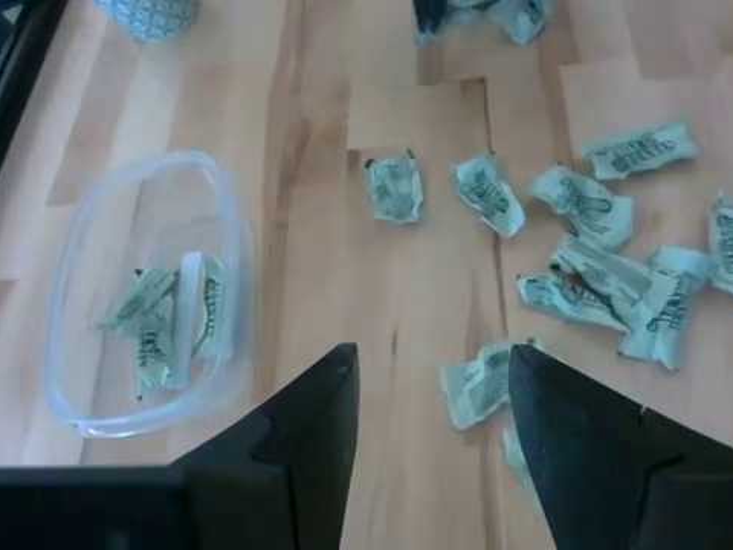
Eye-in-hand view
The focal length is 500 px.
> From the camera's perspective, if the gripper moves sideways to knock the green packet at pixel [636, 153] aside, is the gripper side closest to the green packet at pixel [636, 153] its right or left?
Right
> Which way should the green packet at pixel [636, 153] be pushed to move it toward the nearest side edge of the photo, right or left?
Right
